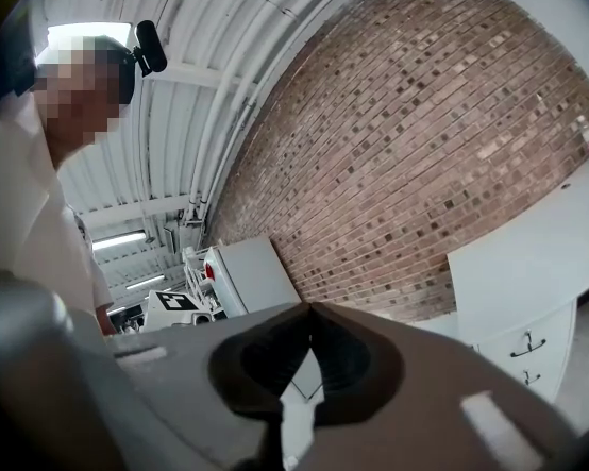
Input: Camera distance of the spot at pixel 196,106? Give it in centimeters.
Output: Its depth is about 127.1 centimeters.
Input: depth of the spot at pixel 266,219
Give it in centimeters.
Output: Estimated at 164.3 centimeters.
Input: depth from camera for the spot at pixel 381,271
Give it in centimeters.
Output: I'd say 94.6 centimeters.
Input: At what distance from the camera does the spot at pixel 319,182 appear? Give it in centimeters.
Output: 109.7 centimeters.
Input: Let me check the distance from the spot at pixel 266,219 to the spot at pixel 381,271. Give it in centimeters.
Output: That's roughly 116.9 centimeters.
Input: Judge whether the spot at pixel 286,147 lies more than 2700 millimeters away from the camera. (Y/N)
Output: N
